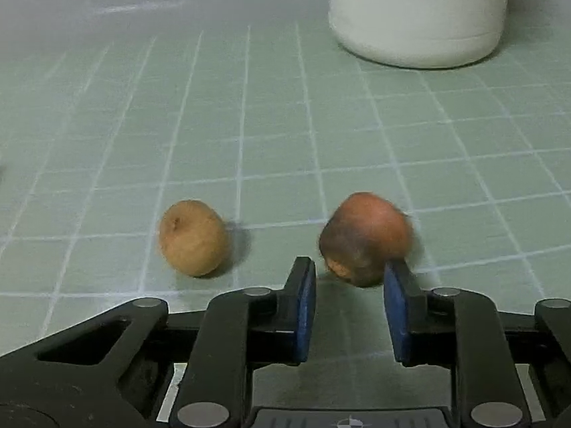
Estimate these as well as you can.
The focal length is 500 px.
How wide is the tan round fruit at (192, 236), for grasping purposes? [cm] Number only. -> 2.7
If I'm looking through this camera, how far away is the tan round fruit at (192, 236)? [cm] Number only. -> 16.7
What distance is there between the reddish-brown fruit at (367, 232) and the tan round fruit at (192, 236)? [cm] Number only. -> 6.1
